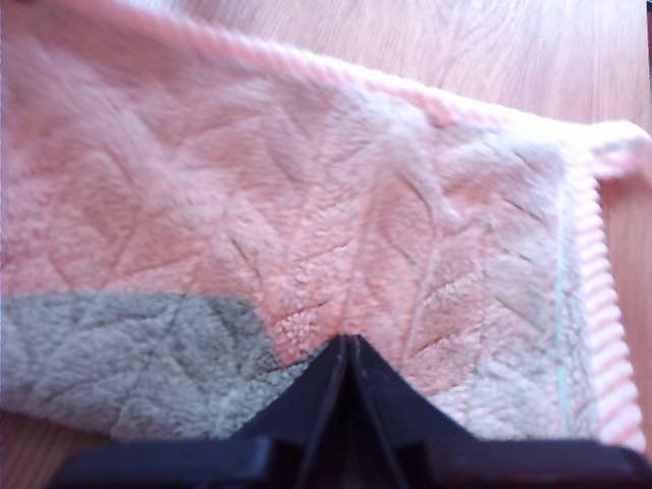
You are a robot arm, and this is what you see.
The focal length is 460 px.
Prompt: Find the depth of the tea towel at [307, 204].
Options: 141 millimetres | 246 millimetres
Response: 141 millimetres

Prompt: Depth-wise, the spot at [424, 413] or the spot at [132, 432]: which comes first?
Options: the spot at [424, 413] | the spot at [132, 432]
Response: the spot at [424, 413]

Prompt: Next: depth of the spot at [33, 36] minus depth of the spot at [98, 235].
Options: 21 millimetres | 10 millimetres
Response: 21 millimetres

